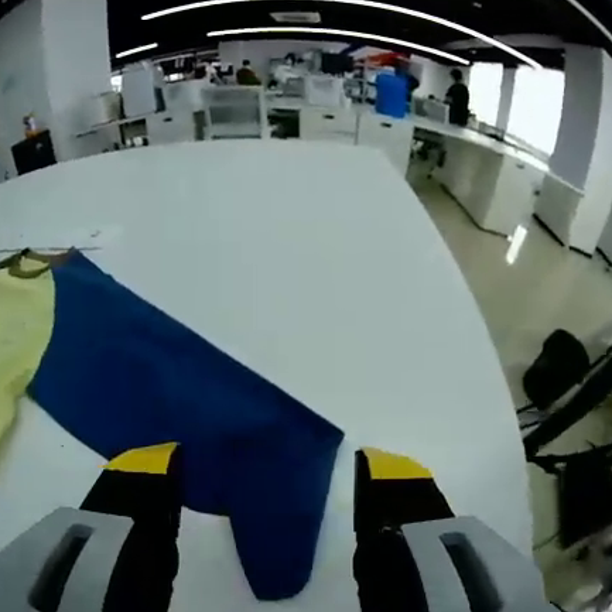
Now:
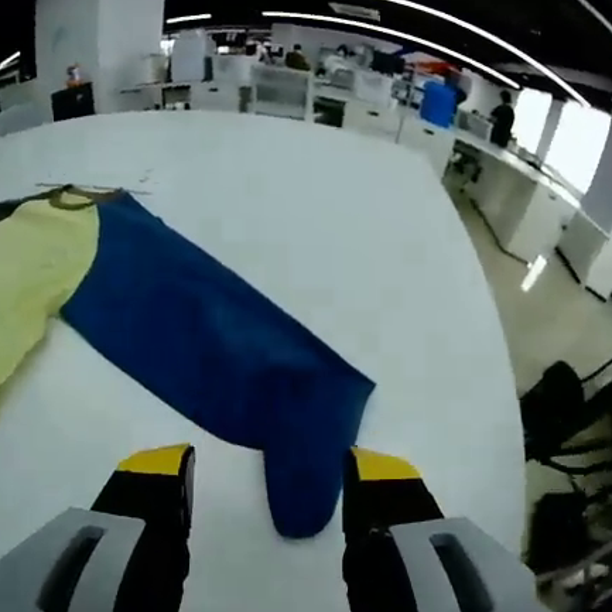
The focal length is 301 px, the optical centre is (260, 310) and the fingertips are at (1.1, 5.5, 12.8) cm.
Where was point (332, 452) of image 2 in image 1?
[305, 509]
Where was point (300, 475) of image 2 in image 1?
[269, 540]
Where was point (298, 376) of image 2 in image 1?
[260, 437]
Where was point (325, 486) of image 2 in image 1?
[301, 545]
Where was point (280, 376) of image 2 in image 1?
[241, 438]
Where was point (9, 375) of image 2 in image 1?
out of view
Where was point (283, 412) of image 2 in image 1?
[246, 477]
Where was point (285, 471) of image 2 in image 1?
[257, 534]
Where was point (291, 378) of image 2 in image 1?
[252, 439]
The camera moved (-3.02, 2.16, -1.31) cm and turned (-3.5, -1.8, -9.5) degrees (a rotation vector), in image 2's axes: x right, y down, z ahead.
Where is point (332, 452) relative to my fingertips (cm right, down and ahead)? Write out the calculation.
Same point in image 1: (305, 509)
Lens distortion: too large to triangulate
Estimated depth ≈ 15.0 cm
Right of the camera ≈ 4.0 cm
Down from the camera ≈ 7.9 cm
From the fingertips = (right, down, depth) − fingertips = (4.0, 7.9, 15.0) − (1.1, 5.5, 12.8) = (2.9, 2.4, 2.2) cm
Between the fingers? no
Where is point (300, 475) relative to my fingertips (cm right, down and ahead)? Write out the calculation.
Same point in image 1: (269, 540)
Lens distortion: too large to triangulate
Estimated depth ≈ 14.3 cm
Right of the camera ≈ 2.1 cm
Down from the camera ≈ 8.9 cm
From the fingertips = (right, down, depth) − fingertips = (2.1, 8.9, 14.3) − (1.1, 5.5, 12.8) = (1.0, 3.4, 1.5) cm
Between the fingers? no
